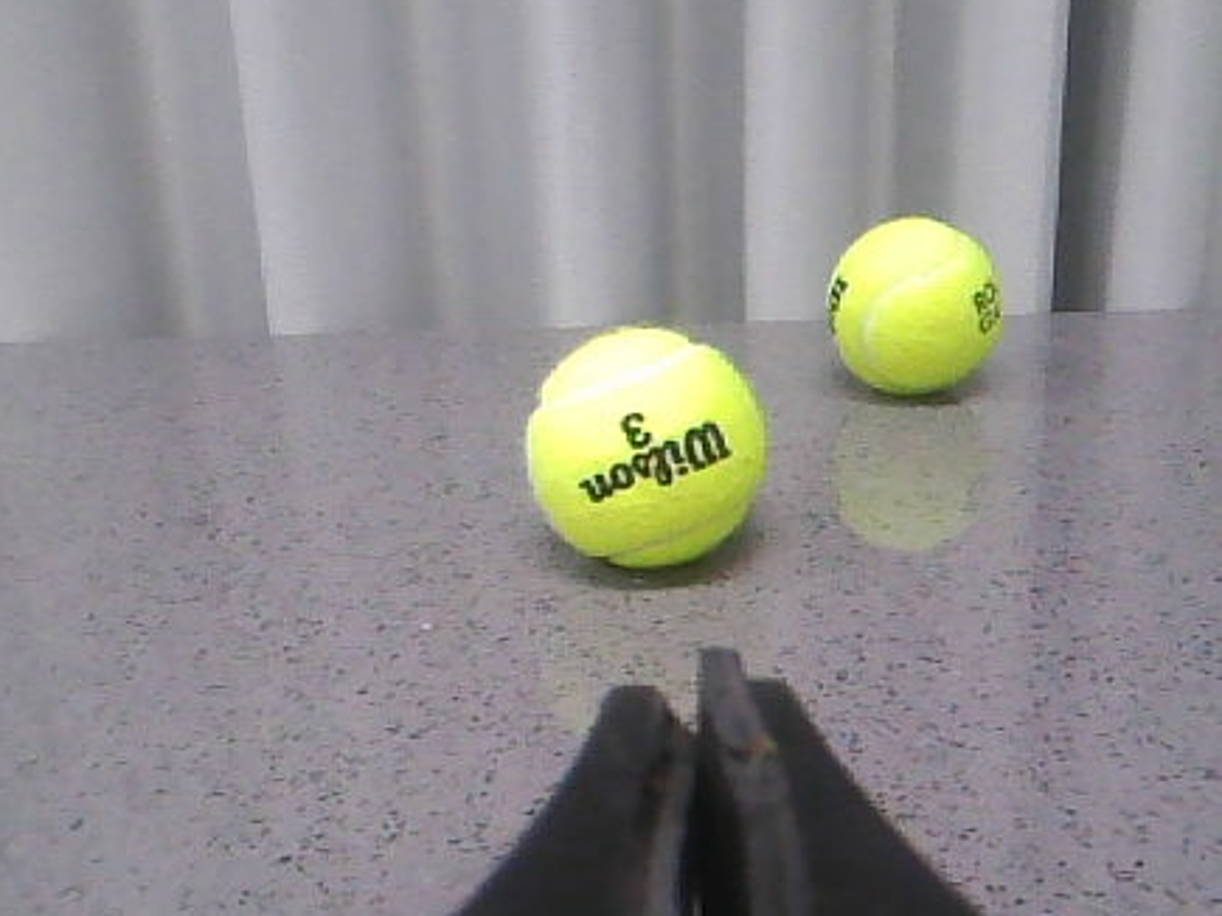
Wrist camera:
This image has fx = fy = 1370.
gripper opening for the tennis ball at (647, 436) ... 7 cm
